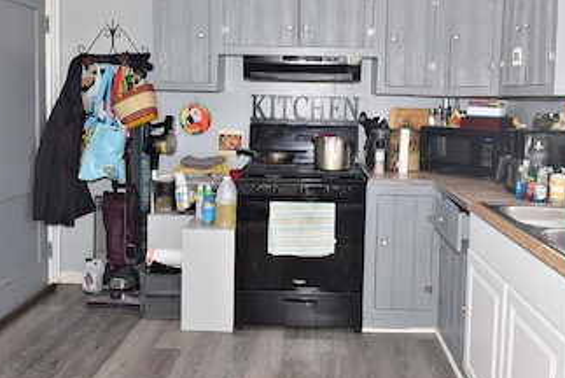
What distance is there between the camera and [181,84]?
3.53 metres

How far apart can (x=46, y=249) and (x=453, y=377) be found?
8.89ft

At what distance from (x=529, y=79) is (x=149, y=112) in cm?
227

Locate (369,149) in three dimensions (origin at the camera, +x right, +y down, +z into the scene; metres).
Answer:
(0.58, -0.26, 3.59)

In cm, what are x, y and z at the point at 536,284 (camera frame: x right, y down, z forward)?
(79, 29, 171)

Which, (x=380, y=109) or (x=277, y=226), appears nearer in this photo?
(x=277, y=226)

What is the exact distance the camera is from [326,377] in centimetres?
278

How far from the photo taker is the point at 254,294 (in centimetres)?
325

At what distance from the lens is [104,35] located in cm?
375

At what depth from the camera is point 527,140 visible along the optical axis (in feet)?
8.89

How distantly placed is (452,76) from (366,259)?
127 centimetres

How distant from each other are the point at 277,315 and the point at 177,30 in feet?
6.10

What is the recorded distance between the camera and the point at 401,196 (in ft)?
10.3

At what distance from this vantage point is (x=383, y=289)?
3.24 metres

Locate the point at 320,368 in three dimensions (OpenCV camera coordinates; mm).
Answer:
(199, 887, 2862)

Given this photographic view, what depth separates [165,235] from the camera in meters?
3.46

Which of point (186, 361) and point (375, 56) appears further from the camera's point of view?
point (375, 56)

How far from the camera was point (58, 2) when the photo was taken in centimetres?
371

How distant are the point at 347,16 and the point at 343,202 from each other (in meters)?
1.20

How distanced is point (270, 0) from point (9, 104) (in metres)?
1.68
